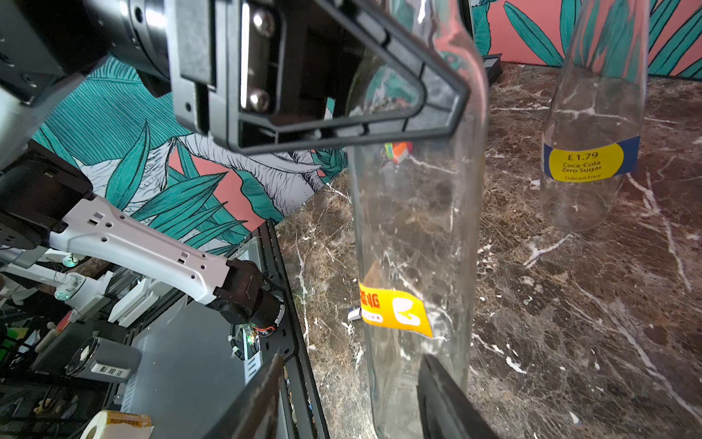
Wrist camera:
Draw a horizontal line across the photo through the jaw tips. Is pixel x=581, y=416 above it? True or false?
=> false
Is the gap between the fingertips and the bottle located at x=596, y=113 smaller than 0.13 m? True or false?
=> false
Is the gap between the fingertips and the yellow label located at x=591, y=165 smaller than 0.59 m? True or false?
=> true
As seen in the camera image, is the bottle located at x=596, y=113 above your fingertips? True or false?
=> true
